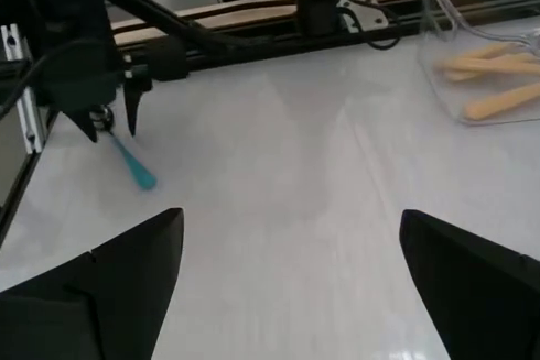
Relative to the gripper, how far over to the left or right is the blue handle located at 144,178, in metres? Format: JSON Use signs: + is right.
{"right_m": -0.131}
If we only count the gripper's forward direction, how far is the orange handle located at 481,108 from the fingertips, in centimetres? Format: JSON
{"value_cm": 26.9}
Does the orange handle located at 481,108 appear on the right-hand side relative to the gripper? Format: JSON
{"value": true}
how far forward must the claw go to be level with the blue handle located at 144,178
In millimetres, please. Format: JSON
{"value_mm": 252}
